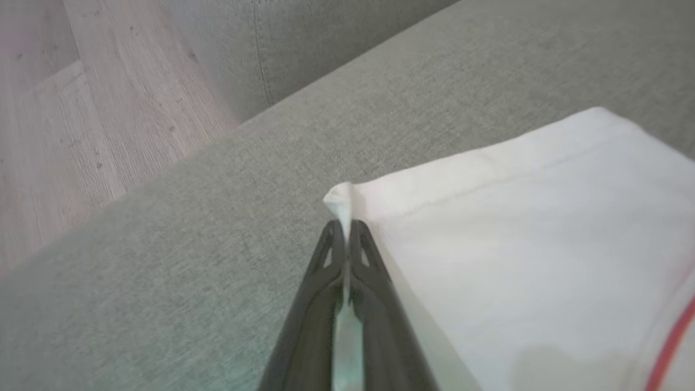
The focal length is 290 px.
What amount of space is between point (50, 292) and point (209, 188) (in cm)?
8.4

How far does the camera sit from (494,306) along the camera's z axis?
3.60 inches

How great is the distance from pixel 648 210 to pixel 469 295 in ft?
0.231

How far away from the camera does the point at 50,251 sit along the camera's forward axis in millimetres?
137

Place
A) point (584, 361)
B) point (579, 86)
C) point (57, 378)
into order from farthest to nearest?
point (579, 86) > point (57, 378) > point (584, 361)

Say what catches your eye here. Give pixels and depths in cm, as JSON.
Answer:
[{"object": "wooden floor", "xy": [51, 97], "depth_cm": 64.0}]

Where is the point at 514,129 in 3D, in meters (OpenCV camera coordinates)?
(0.070, -0.028, 0.123)

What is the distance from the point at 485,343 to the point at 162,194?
14.9cm

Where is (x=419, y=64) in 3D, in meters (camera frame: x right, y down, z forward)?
(0.037, -0.068, 0.154)

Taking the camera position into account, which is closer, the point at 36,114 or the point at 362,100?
the point at 362,100

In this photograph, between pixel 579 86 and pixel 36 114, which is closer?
pixel 579 86

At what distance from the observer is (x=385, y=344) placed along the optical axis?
0.061 metres

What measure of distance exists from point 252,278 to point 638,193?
14.4 cm

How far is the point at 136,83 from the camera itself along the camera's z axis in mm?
639

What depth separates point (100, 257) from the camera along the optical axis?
126 millimetres

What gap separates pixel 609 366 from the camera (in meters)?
0.079

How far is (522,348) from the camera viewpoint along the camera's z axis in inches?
3.34

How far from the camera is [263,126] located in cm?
15.6
